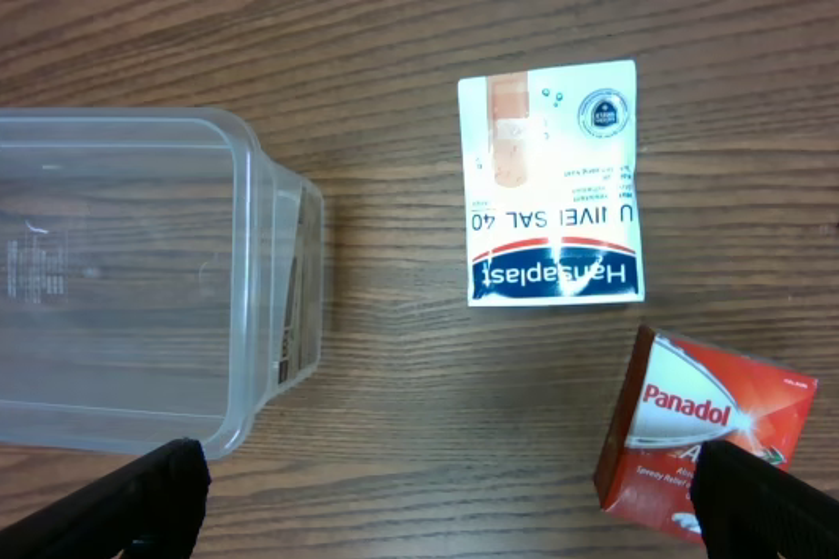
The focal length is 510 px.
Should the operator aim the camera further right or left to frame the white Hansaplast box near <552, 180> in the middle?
right
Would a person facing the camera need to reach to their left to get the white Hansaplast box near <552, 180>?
yes
